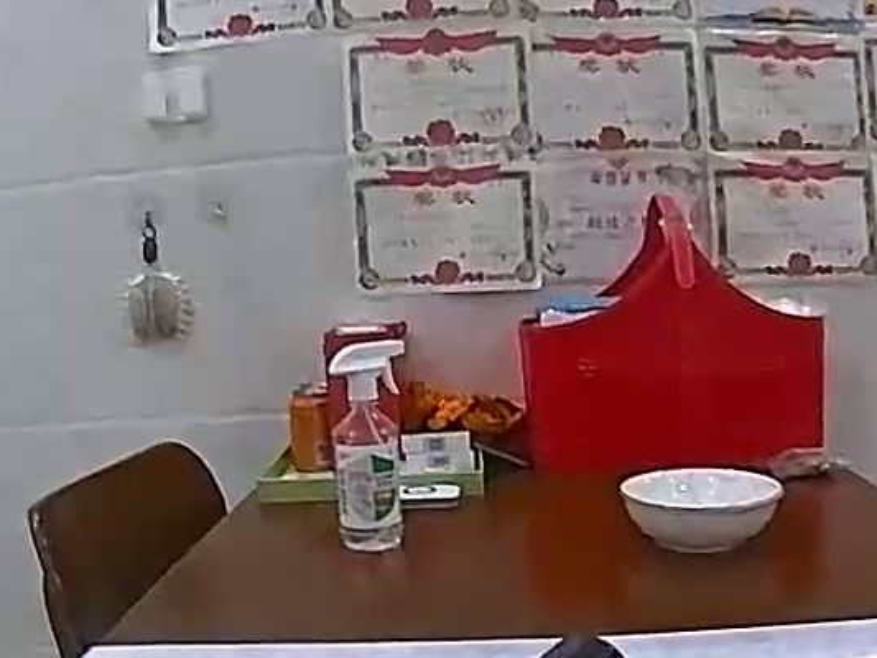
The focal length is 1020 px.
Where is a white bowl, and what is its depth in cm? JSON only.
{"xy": [688, 509], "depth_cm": 96.8}
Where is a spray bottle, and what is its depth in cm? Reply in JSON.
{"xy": [369, 435], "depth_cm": 107.7}
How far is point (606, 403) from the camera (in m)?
1.355
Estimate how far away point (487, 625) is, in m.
0.836
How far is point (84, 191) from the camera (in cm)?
154.7
